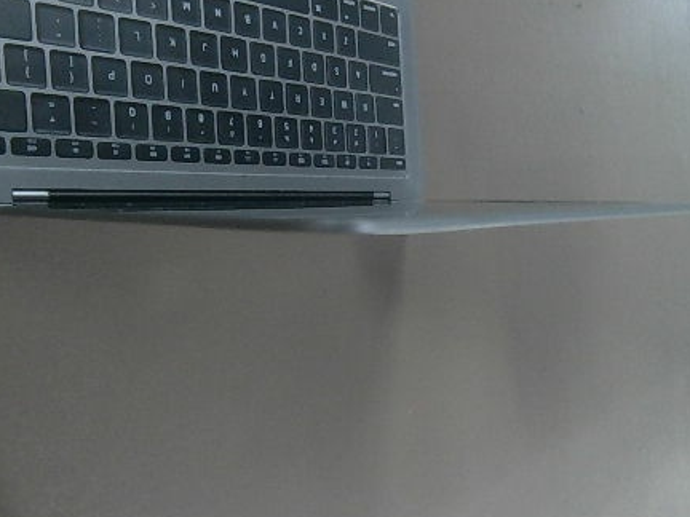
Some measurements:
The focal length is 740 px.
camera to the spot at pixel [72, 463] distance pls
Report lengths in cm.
Estimated at 31.0 cm.
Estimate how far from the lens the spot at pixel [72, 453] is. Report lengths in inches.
12.2 in.
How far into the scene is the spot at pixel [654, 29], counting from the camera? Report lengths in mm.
That's 816 mm.
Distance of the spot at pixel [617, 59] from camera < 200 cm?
Yes
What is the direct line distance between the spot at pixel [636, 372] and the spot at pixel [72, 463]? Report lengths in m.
0.602 m
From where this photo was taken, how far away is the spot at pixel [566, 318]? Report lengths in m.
Somewhere near 0.648 m.
